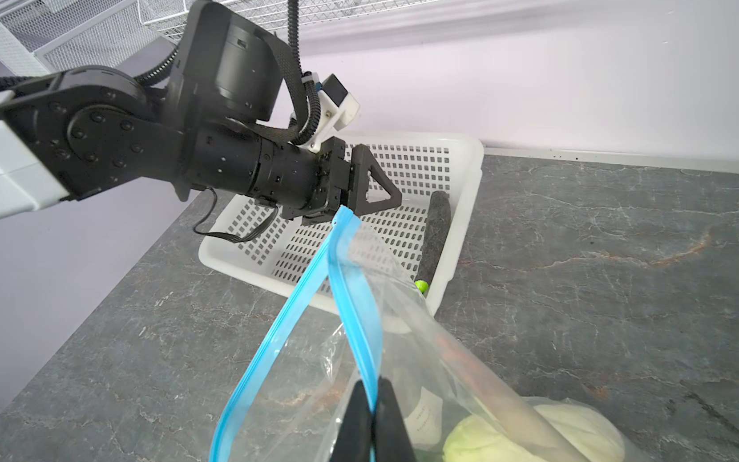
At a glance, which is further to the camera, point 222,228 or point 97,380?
point 97,380

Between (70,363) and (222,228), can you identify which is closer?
(222,228)

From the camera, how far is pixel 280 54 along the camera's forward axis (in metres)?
0.221

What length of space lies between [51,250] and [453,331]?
737 millimetres

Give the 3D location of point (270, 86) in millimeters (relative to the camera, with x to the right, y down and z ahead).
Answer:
(-76, -104, 228)

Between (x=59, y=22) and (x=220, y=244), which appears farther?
(x=59, y=22)

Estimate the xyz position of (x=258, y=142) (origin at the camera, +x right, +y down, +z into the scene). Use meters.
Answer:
(-0.092, -0.070, 0.249)

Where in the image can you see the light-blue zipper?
(350, 293)

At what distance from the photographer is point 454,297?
38.0 cm

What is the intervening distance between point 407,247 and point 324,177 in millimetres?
201

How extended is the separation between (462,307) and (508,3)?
0.367m

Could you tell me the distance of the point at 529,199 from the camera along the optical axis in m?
0.431

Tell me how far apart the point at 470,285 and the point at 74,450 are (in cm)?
58.1

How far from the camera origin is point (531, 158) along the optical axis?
18.64 inches

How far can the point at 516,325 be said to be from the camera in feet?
1.121

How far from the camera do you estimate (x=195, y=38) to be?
197mm

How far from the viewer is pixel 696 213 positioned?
352 mm

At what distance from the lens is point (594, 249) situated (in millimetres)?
364
